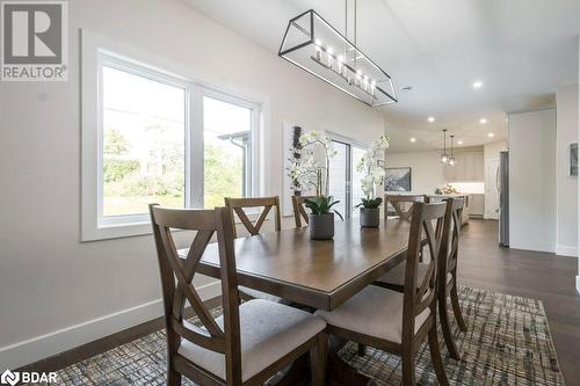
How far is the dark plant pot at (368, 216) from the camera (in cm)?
222.9
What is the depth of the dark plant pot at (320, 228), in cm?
170.9
